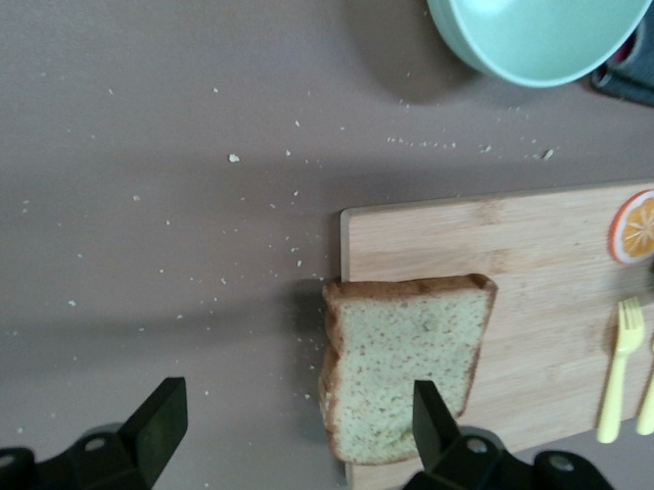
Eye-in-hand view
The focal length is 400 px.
In a list sorted by decreasing x-coordinate, would an object exactly at the image centre come after or before the cutting board at (539, 242)? after
To look directly at the cutting board at (539, 242), should a person facing the camera head-on turn left or right? left
